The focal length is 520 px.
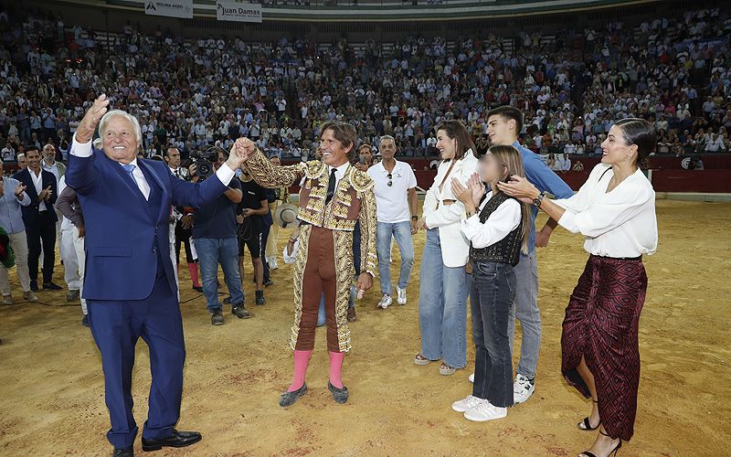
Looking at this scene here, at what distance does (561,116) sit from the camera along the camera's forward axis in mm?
20562

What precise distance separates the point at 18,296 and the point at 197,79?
18488 mm

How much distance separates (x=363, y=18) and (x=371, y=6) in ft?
2.63

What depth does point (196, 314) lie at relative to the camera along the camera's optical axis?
20.0 ft

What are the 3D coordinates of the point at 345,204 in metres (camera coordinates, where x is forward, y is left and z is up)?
(3.71, 0.14, 0.17)

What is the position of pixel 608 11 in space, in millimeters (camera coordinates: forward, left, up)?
(26312, -12385, 11079)

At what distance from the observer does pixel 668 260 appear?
821 cm

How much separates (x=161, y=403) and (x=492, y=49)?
26763 millimetres

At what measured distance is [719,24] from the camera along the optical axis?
73.2ft

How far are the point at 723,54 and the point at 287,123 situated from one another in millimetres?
18112

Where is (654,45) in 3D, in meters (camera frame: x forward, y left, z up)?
(23.56, -13.22, 8.38)

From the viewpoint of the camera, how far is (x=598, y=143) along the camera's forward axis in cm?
1889

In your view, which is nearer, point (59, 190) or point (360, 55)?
point (59, 190)

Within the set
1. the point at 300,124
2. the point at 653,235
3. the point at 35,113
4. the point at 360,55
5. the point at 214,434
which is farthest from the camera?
the point at 360,55

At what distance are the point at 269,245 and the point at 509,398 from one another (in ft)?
17.2

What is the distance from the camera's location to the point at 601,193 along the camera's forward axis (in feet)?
9.82

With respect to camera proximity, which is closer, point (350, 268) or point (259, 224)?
point (350, 268)

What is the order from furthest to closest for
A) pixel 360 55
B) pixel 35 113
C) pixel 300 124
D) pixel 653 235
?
pixel 360 55 → pixel 300 124 → pixel 35 113 → pixel 653 235

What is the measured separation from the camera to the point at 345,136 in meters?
3.67

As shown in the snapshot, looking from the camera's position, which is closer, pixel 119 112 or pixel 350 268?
pixel 119 112

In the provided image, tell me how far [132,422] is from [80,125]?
1.75 metres

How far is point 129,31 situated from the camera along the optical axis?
24.8 metres

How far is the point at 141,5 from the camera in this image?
24.5 meters
